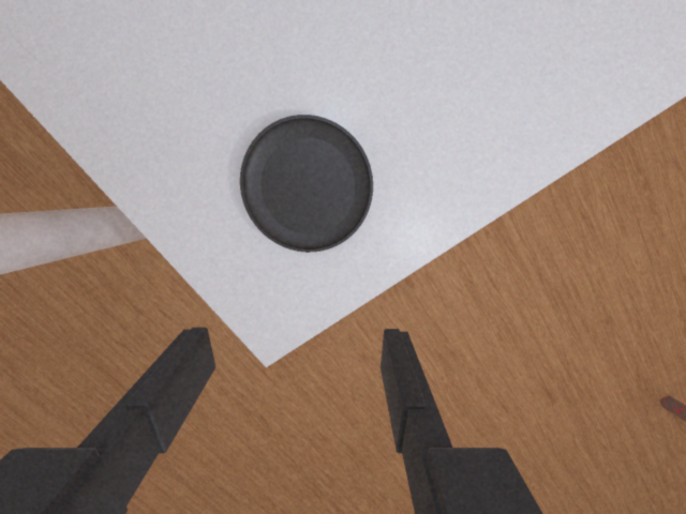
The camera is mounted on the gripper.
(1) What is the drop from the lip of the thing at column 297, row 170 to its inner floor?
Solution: 13 millimetres
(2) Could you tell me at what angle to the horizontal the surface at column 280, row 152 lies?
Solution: 1 deg
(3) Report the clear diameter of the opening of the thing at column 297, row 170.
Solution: 166 millimetres
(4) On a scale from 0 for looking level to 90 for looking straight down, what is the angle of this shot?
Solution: 75 deg
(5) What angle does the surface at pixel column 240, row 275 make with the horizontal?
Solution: 0 deg
